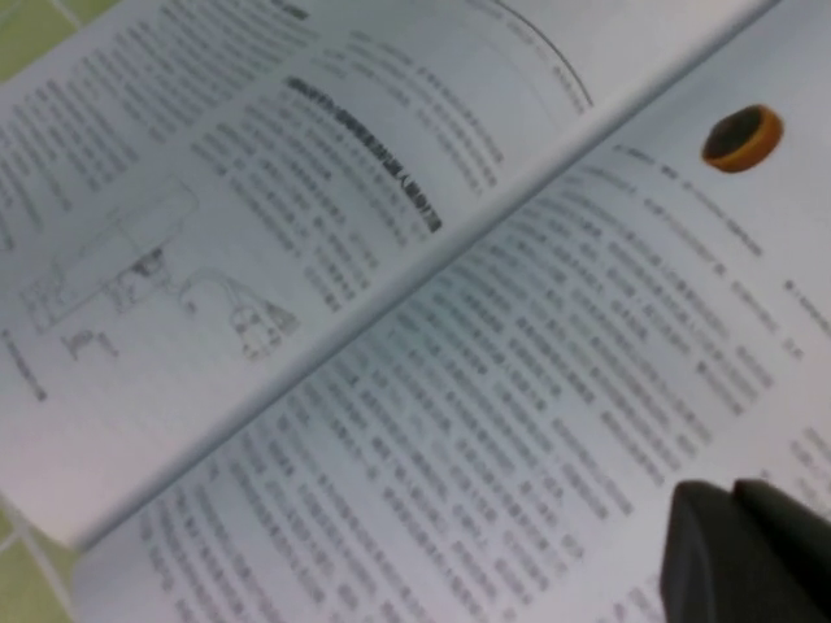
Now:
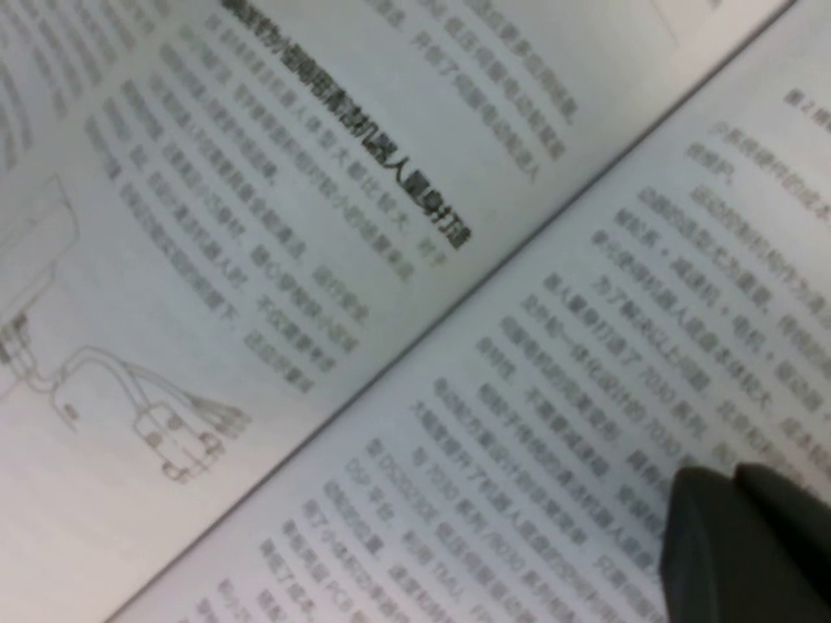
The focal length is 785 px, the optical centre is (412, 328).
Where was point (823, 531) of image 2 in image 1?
on the gripper
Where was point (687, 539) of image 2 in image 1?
on the gripper
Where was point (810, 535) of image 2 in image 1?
on the gripper
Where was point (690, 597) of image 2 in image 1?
on the gripper
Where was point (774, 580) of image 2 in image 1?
on the gripper
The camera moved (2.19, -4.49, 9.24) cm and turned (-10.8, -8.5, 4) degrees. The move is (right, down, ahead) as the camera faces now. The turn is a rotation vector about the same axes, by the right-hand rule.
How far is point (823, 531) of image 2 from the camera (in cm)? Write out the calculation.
In image 1: it moves with the camera, so can't triangulate
Depth by eye: about 9.7 cm
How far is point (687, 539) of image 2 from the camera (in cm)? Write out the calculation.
In image 1: it moves with the camera, so can't triangulate
Depth by eye: about 10.7 cm
